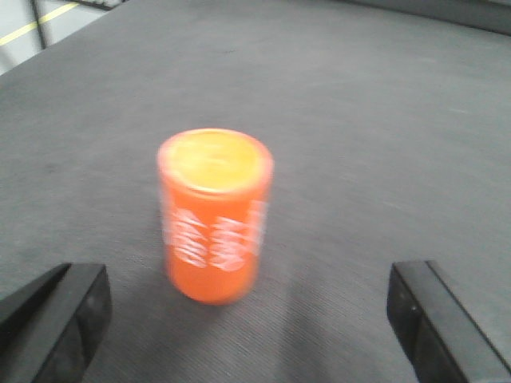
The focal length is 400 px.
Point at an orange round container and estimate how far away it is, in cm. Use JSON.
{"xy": [215, 171], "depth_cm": 15.9}
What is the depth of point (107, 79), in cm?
35.1
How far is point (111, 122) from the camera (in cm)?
30.4
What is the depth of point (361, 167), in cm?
30.7
